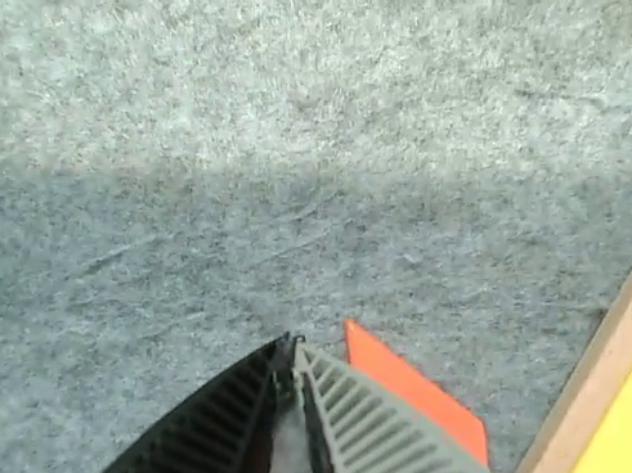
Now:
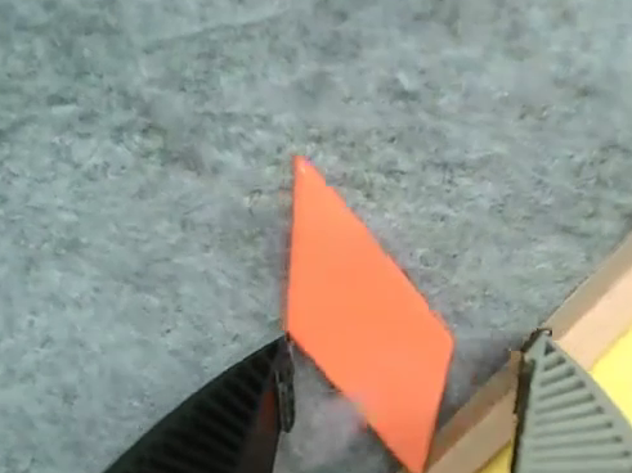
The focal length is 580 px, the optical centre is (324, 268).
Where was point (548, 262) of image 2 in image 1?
[541, 357]
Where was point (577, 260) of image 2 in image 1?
[562, 351]
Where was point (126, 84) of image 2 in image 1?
[234, 293]
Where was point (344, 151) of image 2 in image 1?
[379, 307]
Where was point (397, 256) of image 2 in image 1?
[429, 371]
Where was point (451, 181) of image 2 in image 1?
[456, 314]
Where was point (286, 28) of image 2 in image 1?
[329, 242]
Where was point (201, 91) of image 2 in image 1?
[281, 289]
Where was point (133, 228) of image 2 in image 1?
hidden
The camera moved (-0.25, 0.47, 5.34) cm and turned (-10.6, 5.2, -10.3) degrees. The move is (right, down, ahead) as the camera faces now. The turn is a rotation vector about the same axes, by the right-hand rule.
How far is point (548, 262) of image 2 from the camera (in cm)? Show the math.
Match in image 1: (541, 357)
Lens distortion: small
Corrected for the turn = (541, 357) rotated by (10.6, -5.2, 10.3) degrees = (471, 280)
Parallax in x = 471 - 548 = -77 px
Pixels from centre = 471 - 324 = 147 px
Depth = (focal length · move right - pixels from centre · move ahead) / parallax = (580 · (-0.25) - 147 · 5.34) / (-77) = (-145 - 784.98) / (-77) = -929.98 / (-77) = 12.1 cm
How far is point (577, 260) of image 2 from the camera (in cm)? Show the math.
Match in image 1: (562, 351)
Lens distortion: small
Corrected for the turn = (562, 351) rotated by (10.6, -5.2, 10.3) degrees = (491, 277)
Parallax in x = 491 - 577 = -86 px
Pixels from centre = 491 - 324 = 167 px
Depth = (focal length · move right - pixels from centre · move ahead) / parallax = (580 · (-0.25) - 167 · 5.34) / (-86) = (-145 - 891.78) / (-86) = -1036.78 / (-86) = 12.1 cm
